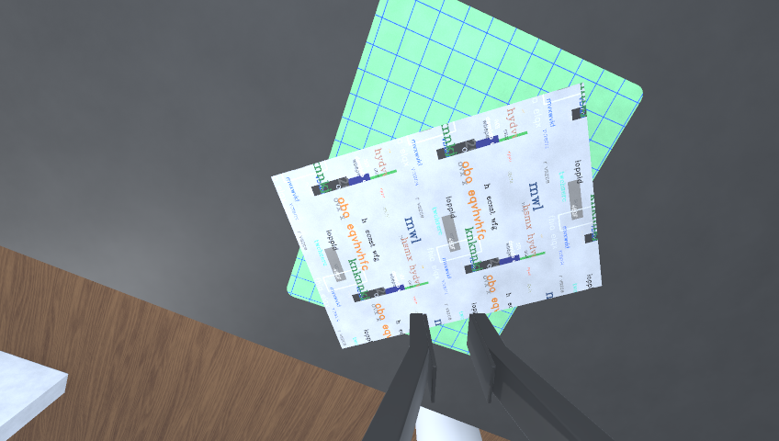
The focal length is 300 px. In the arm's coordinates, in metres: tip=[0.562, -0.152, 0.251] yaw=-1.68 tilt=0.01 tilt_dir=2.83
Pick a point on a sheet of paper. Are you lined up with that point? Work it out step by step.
Sheet of paper: at (451, 219)
Spot straight below the gripper: (420, 232)
Gap right in the picture ~ 0.031 m
Gap up in the picture ~ 0.014 m
Picture right, in the arm's axes = (cos(yaw), sin(yaw)) = (cos(-1.68), sin(-1.68)) = (-0.109, -0.994)
Picture up, in the arm's axes = (-sin(yaw), cos(yaw)) = (0.994, -0.109)
Move = gap right * picture right + gap up * picture up = 0.031 * (-0.109, -0.994) + 0.014 * (0.994, -0.109) = (0.011, -0.032) m
New position = tip + move = (0.562, -0.152) + (0.011, -0.032) = (0.573, -0.184) m
Distance to move = sqrt(0.011**2 + (-0.032)**2) = 0.034 m
Lined up (within 0.02 m)? 0.034 >= 0.02, so no
